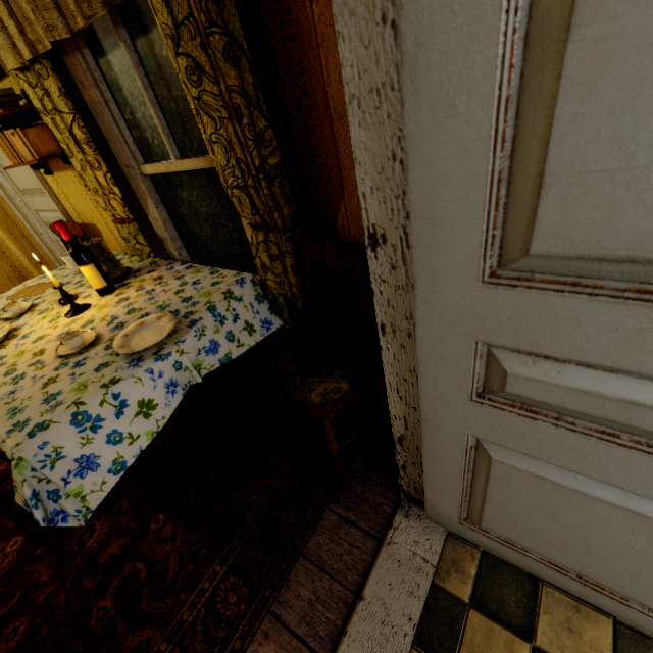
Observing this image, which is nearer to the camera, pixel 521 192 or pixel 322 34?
pixel 521 192

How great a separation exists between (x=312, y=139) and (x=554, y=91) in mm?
1086

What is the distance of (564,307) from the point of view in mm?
596

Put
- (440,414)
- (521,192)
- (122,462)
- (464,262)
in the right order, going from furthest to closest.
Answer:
(122,462) → (440,414) → (464,262) → (521,192)

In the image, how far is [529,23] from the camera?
0.43 m

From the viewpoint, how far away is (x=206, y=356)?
160 cm

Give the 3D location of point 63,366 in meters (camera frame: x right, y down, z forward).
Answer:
(-1.22, 0.19, 1.51)

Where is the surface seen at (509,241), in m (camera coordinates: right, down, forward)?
(0.33, -0.15, 0.59)

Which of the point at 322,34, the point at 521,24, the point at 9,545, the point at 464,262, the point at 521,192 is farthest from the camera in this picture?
the point at 9,545

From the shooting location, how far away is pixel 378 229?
744 millimetres

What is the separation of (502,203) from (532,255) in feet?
0.34

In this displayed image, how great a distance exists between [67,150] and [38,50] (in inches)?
24.7

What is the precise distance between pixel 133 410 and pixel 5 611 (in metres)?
1.23

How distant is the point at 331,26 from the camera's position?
3.53 feet

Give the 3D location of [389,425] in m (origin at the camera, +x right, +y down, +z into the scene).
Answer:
(0.35, 0.55, 1.80)

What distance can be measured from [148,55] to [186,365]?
155cm

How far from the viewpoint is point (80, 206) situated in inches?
117

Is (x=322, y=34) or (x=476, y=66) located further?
(x=322, y=34)

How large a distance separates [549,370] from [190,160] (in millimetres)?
1997

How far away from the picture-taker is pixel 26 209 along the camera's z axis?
3.91 m

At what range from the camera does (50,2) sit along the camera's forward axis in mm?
1417

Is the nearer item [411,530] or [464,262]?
[464,262]

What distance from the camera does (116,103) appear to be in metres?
1.96
